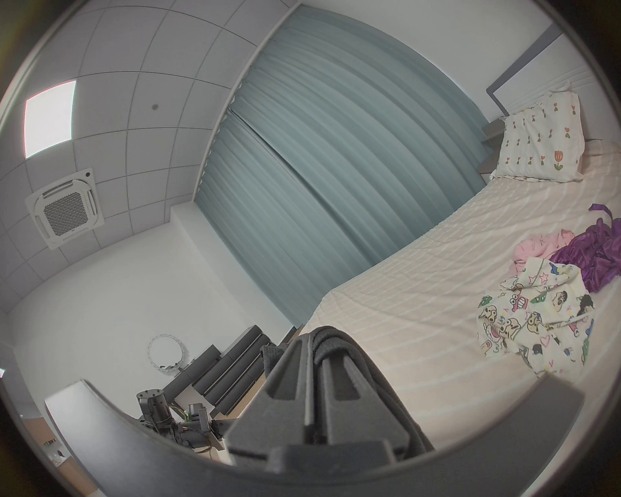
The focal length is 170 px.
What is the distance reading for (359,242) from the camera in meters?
1.586

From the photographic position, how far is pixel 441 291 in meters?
0.503

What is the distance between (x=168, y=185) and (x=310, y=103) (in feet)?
7.436

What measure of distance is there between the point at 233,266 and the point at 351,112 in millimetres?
2537

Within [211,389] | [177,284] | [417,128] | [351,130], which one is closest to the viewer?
[417,128]

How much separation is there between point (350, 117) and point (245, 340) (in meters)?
2.833

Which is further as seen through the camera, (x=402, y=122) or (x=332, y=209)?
(x=332, y=209)

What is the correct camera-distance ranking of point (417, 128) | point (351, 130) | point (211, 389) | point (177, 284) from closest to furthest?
point (417, 128) → point (351, 130) → point (211, 389) → point (177, 284)

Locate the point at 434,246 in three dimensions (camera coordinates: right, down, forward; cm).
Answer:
(67.9, -1.4, 78.6)

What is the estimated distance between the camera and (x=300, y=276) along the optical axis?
210.5 centimetres

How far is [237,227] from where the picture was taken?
7.621 feet

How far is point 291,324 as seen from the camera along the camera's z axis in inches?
101.85

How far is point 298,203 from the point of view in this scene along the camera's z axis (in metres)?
1.727

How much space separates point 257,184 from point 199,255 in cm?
148.0

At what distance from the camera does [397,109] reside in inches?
39.11

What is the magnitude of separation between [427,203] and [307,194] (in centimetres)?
109.6

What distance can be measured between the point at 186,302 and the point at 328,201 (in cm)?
241.3

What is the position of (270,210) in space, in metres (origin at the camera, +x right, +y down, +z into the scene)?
(-0.471, -0.449, 1.939)

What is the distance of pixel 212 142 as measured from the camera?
1.959m

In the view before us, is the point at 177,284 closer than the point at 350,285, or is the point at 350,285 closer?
the point at 350,285

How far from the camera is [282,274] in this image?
2.259 metres

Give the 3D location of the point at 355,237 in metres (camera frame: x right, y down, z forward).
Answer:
(0.445, -0.112, 1.581)
